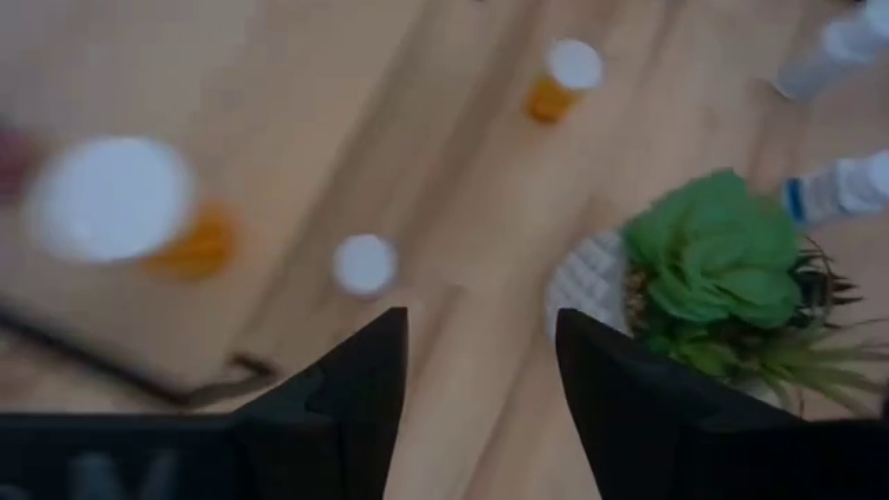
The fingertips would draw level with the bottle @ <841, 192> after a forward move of 11.3 inches.
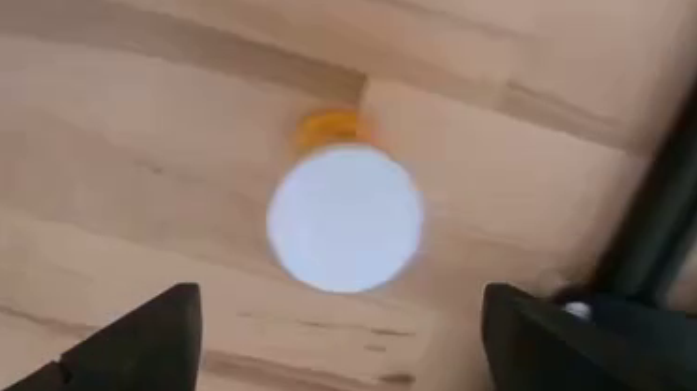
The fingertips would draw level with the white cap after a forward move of 2.7 inches.
